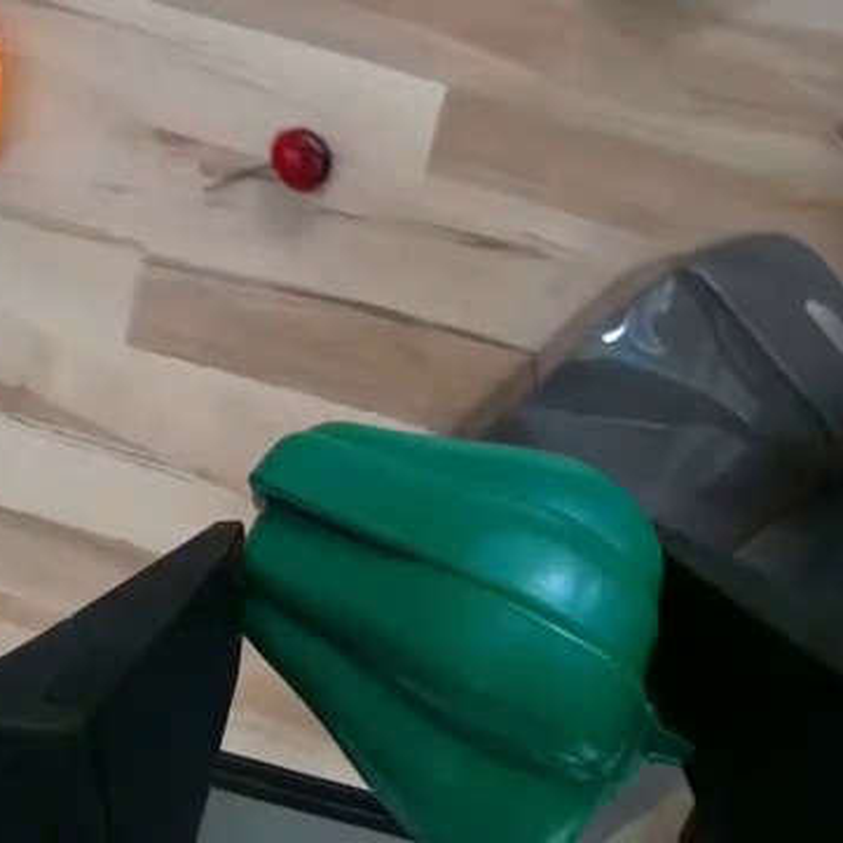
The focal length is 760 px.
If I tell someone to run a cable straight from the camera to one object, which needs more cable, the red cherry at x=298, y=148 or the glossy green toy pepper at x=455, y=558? the red cherry
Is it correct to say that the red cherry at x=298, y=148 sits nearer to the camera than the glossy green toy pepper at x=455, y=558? no
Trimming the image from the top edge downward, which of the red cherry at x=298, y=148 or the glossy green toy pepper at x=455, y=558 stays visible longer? the glossy green toy pepper
